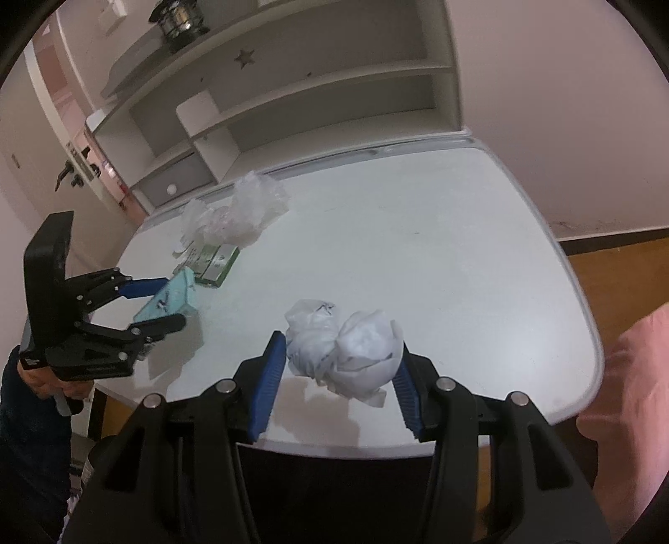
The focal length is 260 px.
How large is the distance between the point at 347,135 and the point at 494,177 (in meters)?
0.285

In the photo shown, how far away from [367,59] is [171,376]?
0.615 metres

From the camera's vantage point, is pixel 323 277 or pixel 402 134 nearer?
pixel 323 277

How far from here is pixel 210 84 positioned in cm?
40.2

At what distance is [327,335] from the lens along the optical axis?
9.2 centimetres

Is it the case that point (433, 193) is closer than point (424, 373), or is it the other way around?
point (424, 373)

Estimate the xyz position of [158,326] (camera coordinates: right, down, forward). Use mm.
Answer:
(-139, 40, 163)

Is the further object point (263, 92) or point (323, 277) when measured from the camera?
point (263, 92)

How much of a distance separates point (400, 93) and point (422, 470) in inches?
23.70

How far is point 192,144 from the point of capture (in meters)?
0.392

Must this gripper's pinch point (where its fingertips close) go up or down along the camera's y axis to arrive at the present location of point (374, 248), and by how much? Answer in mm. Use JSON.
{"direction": "up", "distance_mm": 63}

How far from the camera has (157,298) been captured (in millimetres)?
197

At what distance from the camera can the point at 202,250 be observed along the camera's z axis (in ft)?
1.040

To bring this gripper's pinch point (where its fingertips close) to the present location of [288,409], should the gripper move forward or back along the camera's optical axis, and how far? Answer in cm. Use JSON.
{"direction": "forward", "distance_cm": 5.1}

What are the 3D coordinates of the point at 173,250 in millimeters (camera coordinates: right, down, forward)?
(-278, -44, 375)

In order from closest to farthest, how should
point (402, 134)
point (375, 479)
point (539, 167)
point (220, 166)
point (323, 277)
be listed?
point (375, 479) → point (323, 277) → point (402, 134) → point (220, 166) → point (539, 167)

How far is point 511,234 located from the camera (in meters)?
0.216

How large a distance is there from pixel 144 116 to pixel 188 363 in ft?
2.101

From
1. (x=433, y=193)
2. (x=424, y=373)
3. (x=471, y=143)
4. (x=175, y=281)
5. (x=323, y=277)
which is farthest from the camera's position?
(x=471, y=143)

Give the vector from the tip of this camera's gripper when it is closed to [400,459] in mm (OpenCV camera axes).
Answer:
(43, 87, 7)

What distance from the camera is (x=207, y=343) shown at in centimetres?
23.9

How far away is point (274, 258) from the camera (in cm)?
28.5

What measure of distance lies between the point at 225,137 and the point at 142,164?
0.265 m

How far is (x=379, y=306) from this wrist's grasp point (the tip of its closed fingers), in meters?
0.093

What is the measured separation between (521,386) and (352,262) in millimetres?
189

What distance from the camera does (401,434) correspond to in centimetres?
14.8

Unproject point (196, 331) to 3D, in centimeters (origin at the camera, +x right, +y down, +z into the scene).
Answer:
(-15.6, 6.2, 25.3)
